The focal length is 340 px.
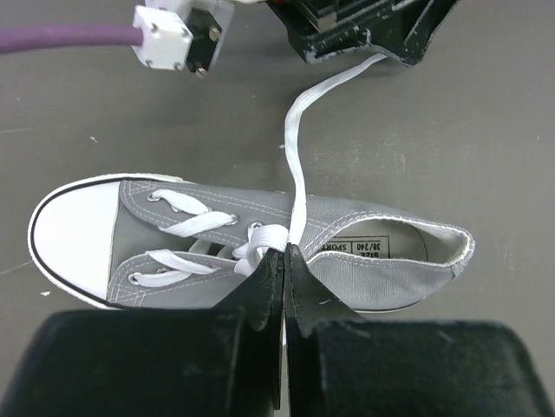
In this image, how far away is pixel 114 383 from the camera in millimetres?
30

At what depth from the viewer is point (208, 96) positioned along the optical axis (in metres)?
0.254

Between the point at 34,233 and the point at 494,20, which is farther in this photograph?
the point at 494,20

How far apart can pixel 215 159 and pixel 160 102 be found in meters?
0.061

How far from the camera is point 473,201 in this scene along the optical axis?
9.71 inches

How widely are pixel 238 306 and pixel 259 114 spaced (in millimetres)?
196

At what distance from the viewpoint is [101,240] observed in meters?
0.193

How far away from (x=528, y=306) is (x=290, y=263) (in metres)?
0.214

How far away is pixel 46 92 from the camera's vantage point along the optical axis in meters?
0.253

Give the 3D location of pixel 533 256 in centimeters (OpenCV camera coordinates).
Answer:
(18.2, 3.4, 24.2)

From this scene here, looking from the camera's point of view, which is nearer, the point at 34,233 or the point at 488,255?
the point at 34,233

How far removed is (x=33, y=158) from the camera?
246mm

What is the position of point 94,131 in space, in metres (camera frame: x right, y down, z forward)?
(-0.140, -0.057, 0.249)

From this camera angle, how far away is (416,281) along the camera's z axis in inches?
7.46

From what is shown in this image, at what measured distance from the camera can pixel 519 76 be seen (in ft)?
0.852

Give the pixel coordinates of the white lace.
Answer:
[297, 156]

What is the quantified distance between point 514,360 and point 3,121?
32.6 cm
